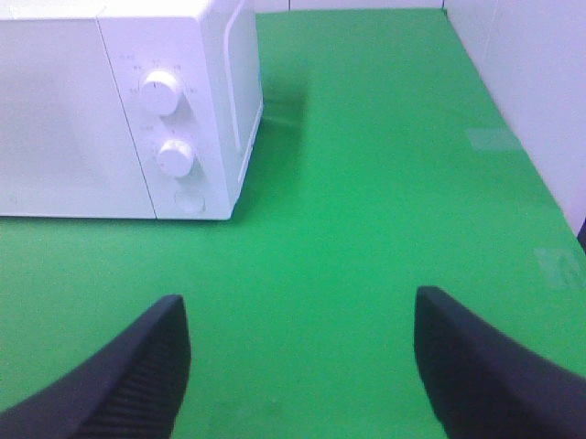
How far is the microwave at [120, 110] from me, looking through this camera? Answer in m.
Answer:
0.462
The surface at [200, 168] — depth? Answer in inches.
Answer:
19.8
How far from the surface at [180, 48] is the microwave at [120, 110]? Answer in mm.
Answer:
97
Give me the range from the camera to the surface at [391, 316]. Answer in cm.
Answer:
45.5
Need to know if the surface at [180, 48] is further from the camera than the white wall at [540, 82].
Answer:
no
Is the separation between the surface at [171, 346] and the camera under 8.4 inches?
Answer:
yes
